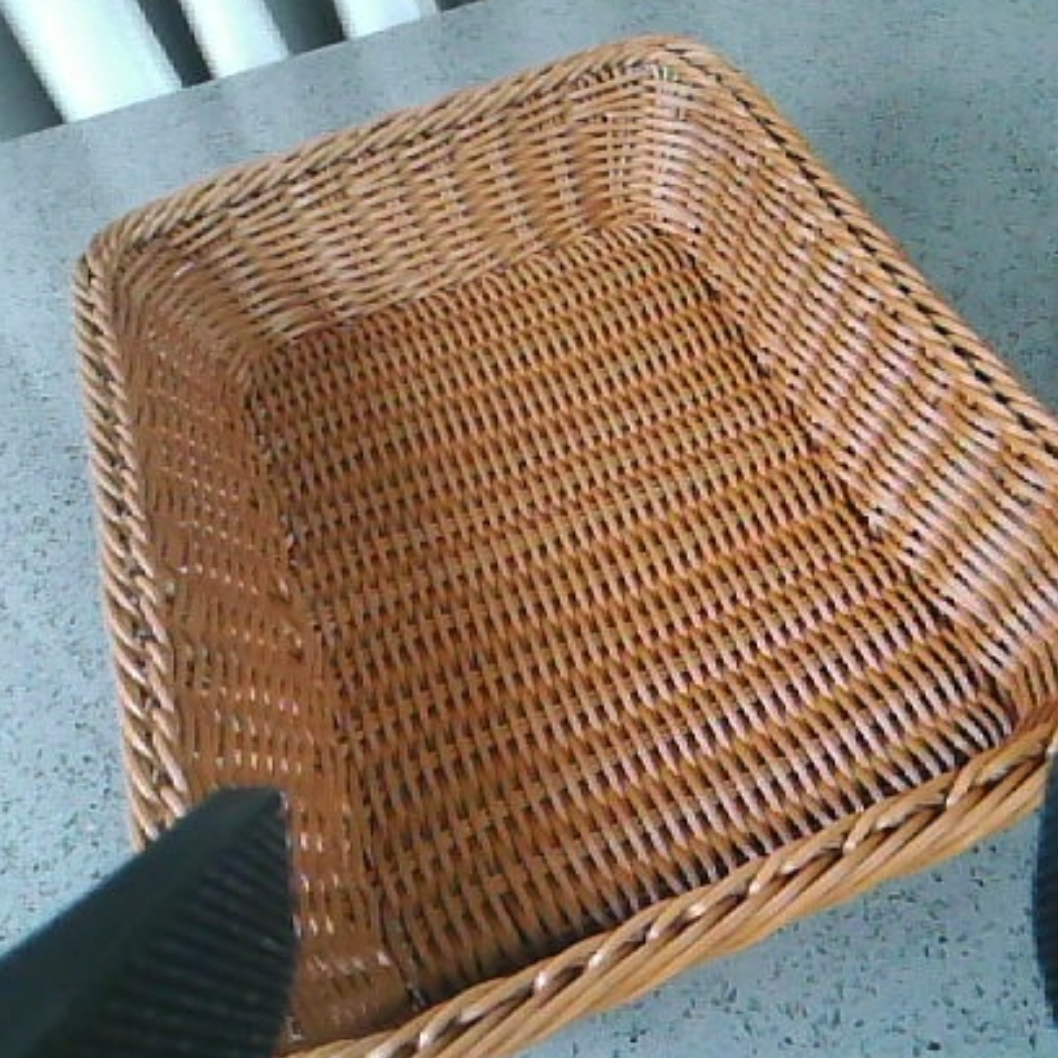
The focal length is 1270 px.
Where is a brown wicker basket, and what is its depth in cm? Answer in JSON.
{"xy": [582, 525], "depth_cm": 39.6}
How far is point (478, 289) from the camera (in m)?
0.48
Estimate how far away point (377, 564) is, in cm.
39.8
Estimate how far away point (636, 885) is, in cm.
31.5
